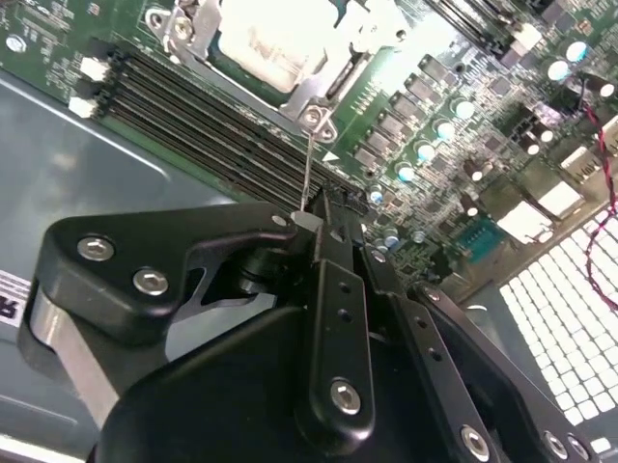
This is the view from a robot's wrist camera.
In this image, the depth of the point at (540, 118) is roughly 18cm.
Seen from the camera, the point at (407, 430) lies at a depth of 7cm.
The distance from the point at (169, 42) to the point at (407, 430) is 18cm.
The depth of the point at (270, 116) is 19cm.
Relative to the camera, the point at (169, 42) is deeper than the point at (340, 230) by 4cm.
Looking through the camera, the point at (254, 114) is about 19cm away.
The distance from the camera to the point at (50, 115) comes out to 19cm.
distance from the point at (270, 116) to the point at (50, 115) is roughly 11cm
